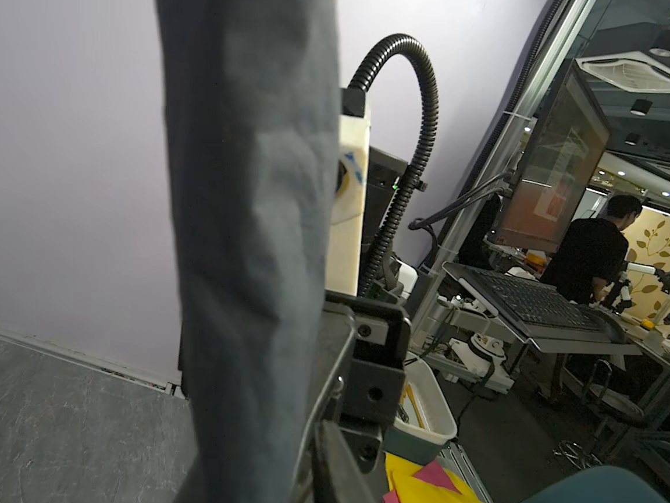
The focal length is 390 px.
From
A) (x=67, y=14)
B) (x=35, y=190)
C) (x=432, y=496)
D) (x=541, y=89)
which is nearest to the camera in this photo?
(x=67, y=14)

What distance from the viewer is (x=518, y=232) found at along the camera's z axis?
0.62 m

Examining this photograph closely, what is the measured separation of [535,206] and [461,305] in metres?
0.26

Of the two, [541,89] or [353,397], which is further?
[541,89]

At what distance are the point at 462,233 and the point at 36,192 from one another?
739 mm

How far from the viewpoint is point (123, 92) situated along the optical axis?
0.56 m

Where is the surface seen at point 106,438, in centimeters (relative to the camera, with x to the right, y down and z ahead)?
(-34.5, 26.3, 55.4)

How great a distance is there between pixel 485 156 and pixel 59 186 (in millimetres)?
724

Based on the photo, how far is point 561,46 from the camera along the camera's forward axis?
652 millimetres

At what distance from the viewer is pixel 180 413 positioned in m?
0.66

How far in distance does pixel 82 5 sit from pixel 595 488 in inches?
67.69

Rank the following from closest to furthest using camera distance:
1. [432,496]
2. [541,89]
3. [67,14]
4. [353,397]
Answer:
[353,397]
[67,14]
[541,89]
[432,496]

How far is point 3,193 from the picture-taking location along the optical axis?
57.3 centimetres

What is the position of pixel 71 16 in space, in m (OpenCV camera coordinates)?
(-0.398, -0.333, 0.513)

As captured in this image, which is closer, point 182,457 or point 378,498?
point 182,457

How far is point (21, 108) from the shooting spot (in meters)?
0.54

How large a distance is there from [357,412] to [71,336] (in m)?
0.71

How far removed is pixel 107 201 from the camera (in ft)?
2.01

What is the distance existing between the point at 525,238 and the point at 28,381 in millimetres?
799

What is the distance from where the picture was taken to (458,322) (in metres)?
0.83

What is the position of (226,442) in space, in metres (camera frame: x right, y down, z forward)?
(-0.017, 0.028, 0.061)

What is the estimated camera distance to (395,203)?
9.24 inches

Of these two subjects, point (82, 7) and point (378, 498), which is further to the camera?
point (378, 498)
